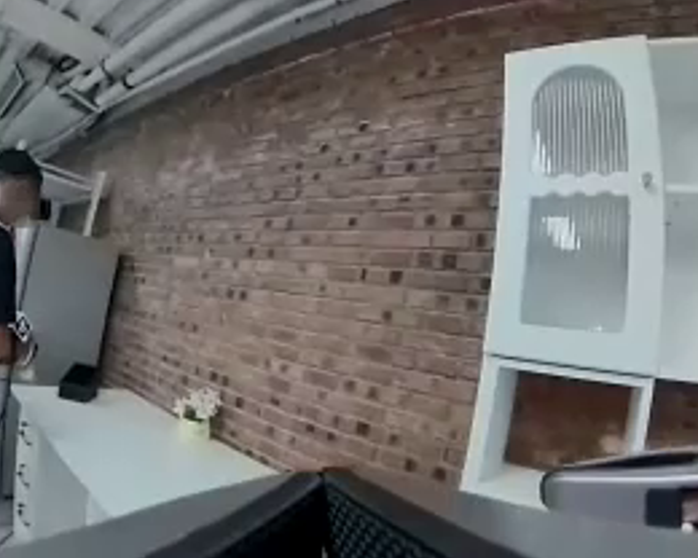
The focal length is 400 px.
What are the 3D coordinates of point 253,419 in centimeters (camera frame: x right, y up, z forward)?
(-34.2, -52.0, 141.6)

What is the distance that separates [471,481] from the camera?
0.719 meters

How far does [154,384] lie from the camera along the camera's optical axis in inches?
69.85

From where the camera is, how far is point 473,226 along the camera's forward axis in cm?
110.9

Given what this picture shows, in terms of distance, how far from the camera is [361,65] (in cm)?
143.4

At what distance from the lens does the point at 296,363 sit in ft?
4.450

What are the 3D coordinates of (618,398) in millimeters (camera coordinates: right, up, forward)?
(623, -277, 842)

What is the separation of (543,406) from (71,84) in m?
3.245

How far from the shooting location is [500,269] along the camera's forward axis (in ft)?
2.454

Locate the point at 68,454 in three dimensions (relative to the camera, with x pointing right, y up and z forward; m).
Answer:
(-0.820, -0.537, 0.993)

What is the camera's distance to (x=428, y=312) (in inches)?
44.98

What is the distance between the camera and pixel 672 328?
2.458ft

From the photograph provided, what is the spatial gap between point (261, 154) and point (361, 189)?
1.838 feet

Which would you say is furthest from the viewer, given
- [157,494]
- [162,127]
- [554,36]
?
[162,127]

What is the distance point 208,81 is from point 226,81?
195 mm

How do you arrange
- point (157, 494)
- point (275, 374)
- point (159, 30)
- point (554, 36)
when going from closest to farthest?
point (157, 494) < point (554, 36) < point (275, 374) < point (159, 30)

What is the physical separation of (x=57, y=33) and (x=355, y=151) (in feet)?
7.531

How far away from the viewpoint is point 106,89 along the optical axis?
2.257 m

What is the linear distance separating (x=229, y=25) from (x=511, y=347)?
5.647 ft

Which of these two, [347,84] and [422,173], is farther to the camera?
[347,84]

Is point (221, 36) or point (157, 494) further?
point (221, 36)

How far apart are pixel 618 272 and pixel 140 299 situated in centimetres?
206.1

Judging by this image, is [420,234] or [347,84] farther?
[347,84]
